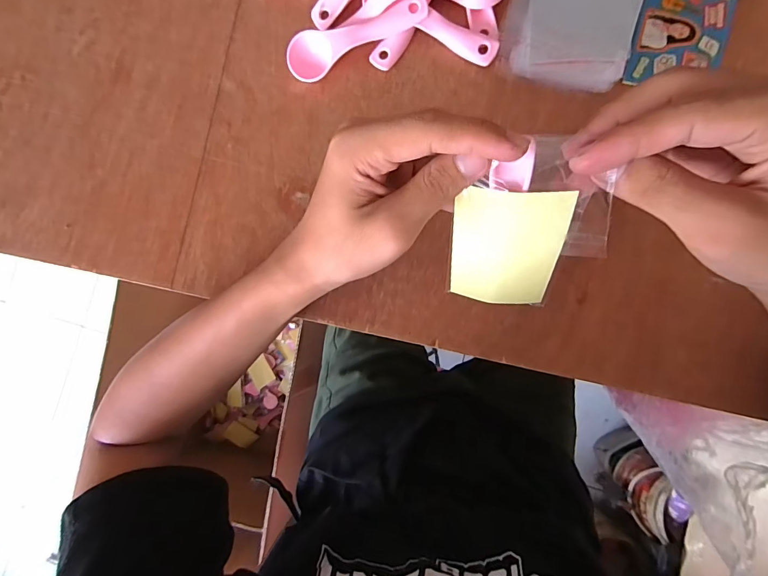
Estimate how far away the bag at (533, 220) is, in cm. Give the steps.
Endpoints: (537, 135), (537, 304)
Actual size ~ 9.6 cm
Size in pixels = 304 - 135 = 169 px
Focal length ~ 390 px
Distance from the camera = focal length * actual size / size in pixels = 390 * 9.6 / 169 = 22.2 cm
